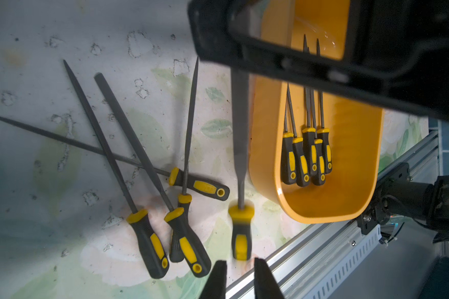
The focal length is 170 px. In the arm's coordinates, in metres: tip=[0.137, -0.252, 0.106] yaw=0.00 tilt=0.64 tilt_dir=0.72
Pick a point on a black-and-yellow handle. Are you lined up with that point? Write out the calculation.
Black-and-yellow handle: at (152, 252)
Spot straight below the gripper: (196, 208)
Offset right in the image ≈ -0.041 m
Offset up in the image ≈ -0.024 m
Image right, in the arm's axes = (cos(yaw), sin(yaw)) = (cos(0.00), sin(0.00)) = (1.000, 0.000)
Image up, in the arm's axes = (-sin(yaw), cos(yaw)) = (0.000, 1.000)
Move = offset right * image right + offset up * image up = -0.041 * (1.000, 0.000) + (-0.024) * (0.000, 1.000) = (-0.041, -0.024) m
New position = tip + move = (0.137, -0.252) + (-0.041, -0.024) = (0.096, -0.276) m
Length of the move = sqrt((-0.041)^2 + (-0.024)^2) = 0.048 m
Lined up (within 0.02 m)? 0.048 >= 0.02, so no
